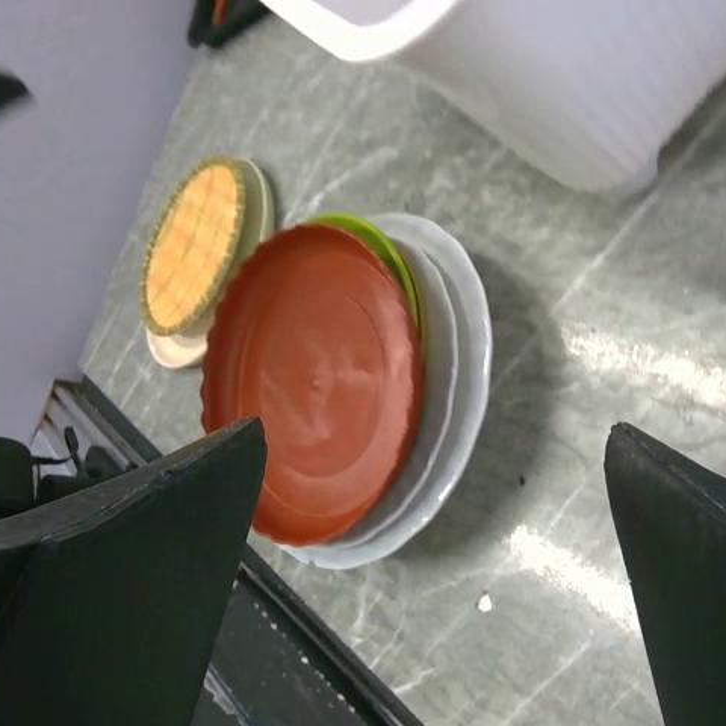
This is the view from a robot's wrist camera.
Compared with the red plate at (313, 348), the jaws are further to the right in the image.
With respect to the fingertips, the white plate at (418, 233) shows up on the left side of the frame.
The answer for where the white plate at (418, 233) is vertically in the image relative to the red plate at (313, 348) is up.
